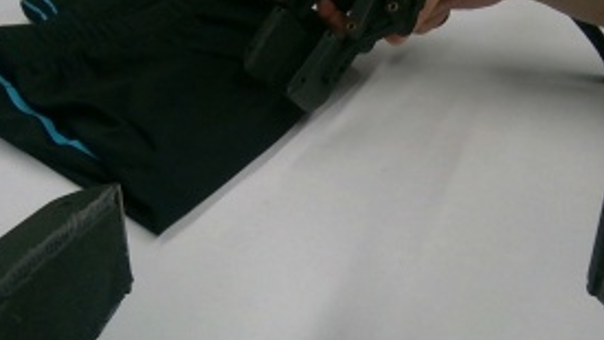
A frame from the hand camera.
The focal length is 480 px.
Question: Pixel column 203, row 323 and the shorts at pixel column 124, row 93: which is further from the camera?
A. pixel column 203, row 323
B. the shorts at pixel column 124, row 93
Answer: B

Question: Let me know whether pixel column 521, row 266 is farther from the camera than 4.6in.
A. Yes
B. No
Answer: A

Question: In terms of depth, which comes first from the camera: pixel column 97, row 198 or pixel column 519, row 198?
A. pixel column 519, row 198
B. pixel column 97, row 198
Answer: B

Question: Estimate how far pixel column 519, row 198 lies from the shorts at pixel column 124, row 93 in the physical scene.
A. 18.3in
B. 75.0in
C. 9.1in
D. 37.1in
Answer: C

